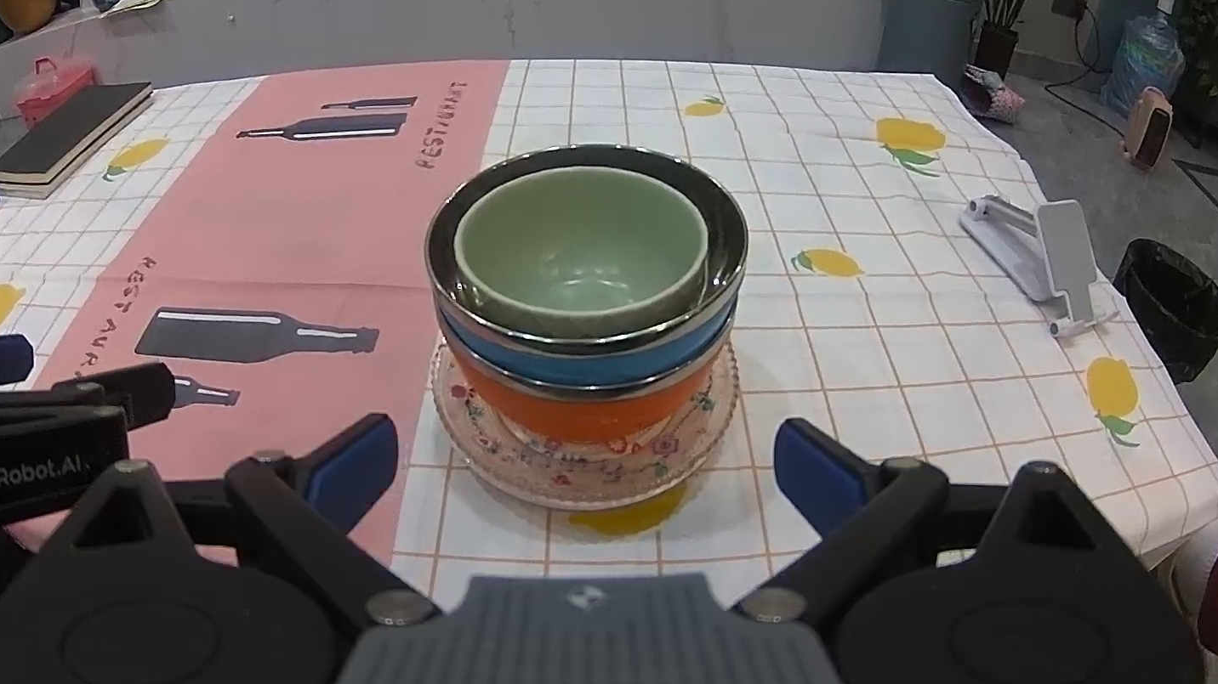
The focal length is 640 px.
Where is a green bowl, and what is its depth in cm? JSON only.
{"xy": [561, 250], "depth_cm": 28.3}
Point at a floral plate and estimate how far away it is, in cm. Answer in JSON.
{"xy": [552, 477], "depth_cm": 26.7}
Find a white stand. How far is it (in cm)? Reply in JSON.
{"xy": [1044, 250], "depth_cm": 36.7}
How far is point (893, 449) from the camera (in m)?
0.303
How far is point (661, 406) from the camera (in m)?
0.245
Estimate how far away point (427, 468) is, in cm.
29.7
